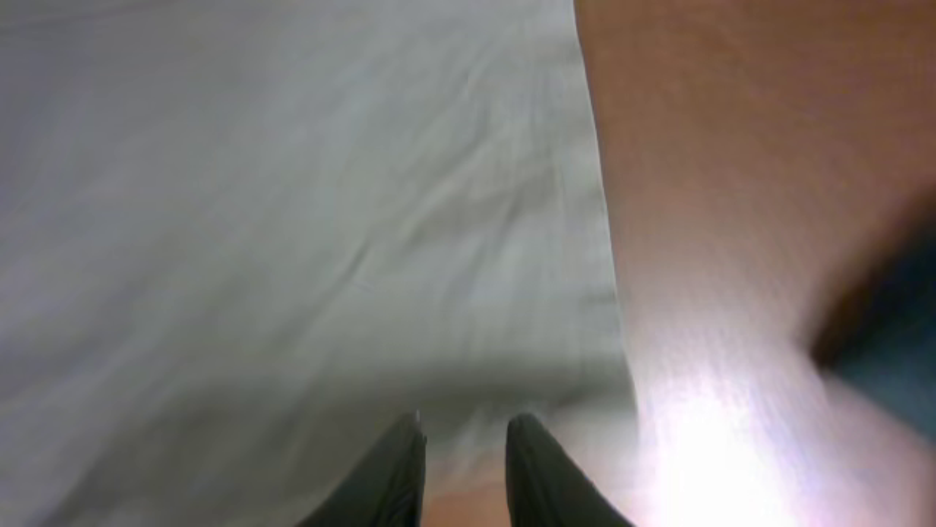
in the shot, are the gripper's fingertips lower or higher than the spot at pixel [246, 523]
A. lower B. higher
B.
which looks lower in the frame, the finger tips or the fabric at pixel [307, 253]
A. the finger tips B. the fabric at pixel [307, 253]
A.
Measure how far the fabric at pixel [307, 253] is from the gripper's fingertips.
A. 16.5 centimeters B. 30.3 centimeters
A.
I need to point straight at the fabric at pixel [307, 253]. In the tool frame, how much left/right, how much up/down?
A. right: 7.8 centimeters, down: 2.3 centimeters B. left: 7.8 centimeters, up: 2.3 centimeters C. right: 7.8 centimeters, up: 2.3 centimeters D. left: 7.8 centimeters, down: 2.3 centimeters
D.
